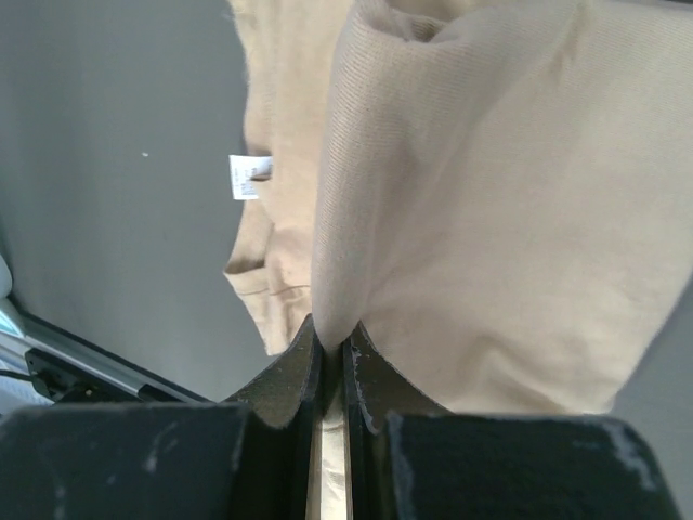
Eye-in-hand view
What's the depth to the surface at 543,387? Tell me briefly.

245 mm from the camera.

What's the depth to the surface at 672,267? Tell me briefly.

203 mm from the camera.

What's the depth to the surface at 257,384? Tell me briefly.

85 mm from the camera.

